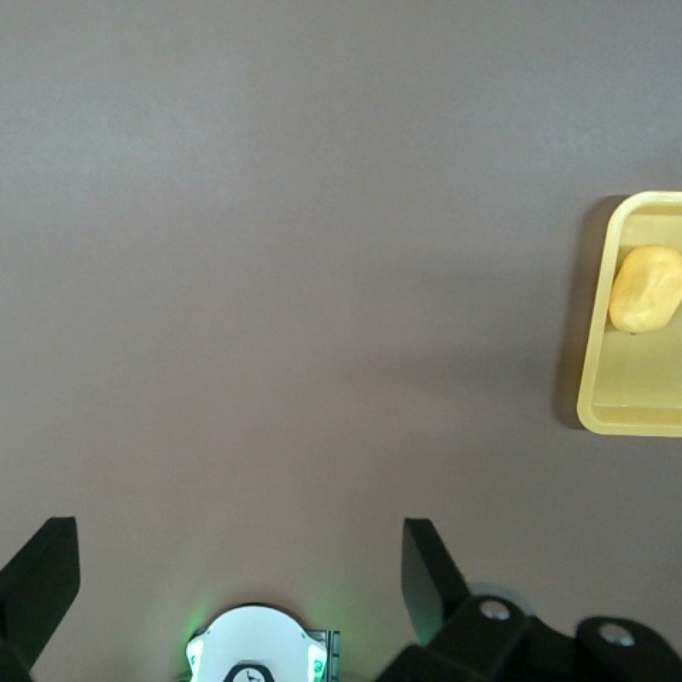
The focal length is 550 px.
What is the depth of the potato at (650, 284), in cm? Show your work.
Real size ≈ 8.7 cm
Opposite edges: (630, 331), (666, 247)
Size in the image = sqrt((666 - 630)^2 + (331 - 247)^2) = 91 px
Distance from the camera = focal length * real size / size in the image = 550 * 8.7 / 91 = 52.6 cm
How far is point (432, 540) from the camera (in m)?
0.134
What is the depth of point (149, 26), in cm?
53.1
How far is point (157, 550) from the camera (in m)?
0.682
